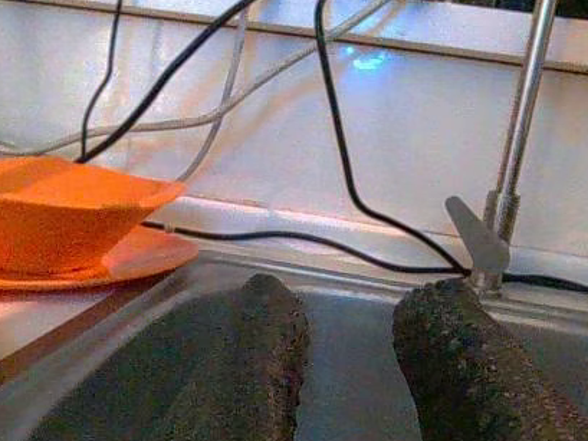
Question: Is pixel column 33, row 36 less than 30 centimetres away from where the picture was taken?
Answer: no

Question: Is pixel column 278, row 349 less than 3 centimetres away from where the picture was taken?
Answer: no

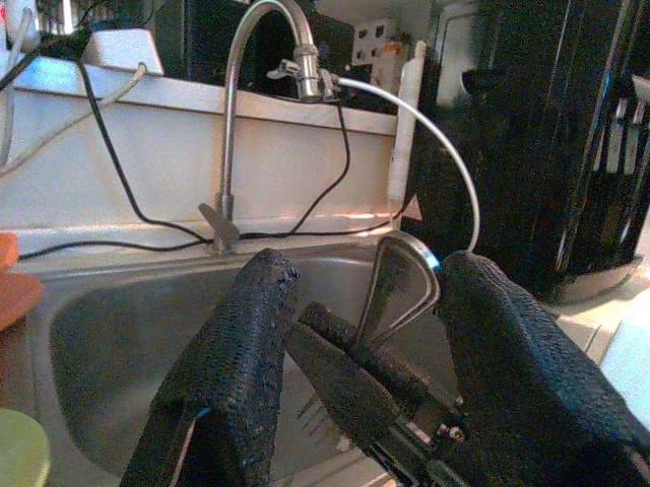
Question: Is pixel column 50, row 188 less than 100 centimetres away from where the picture was taken?
Answer: yes

Question: Is pixel column 168, row 264 less than 20 centimetres away from where the picture was taken?
Answer: no

